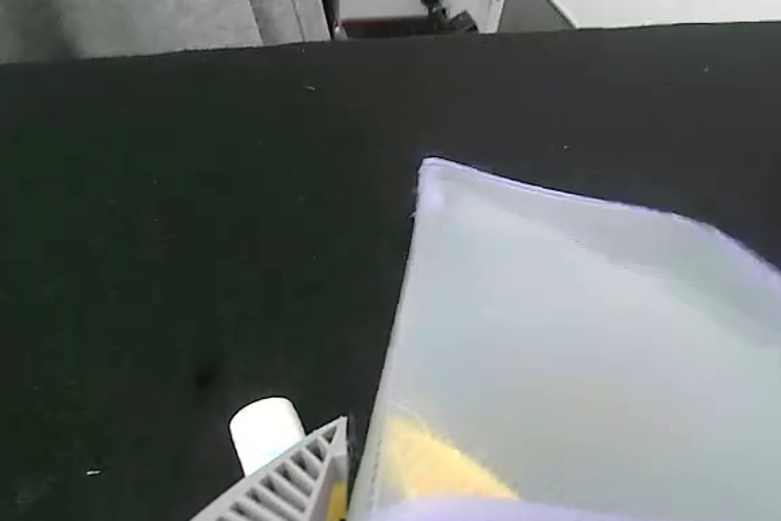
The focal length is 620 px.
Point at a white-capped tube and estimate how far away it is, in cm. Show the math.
Location: (266, 428)
Edges: (234, 448), (295, 409)
Size in the image = sqrt((295 - 234)^2 + (448 - 409)^2) = 72 px
Actual size: about 2.1 cm
Distance = focal length * actual size / size in the image = 620 * 2.1 / 72 = 18.1 cm
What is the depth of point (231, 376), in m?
0.218
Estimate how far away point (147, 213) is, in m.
0.259
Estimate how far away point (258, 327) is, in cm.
23.2
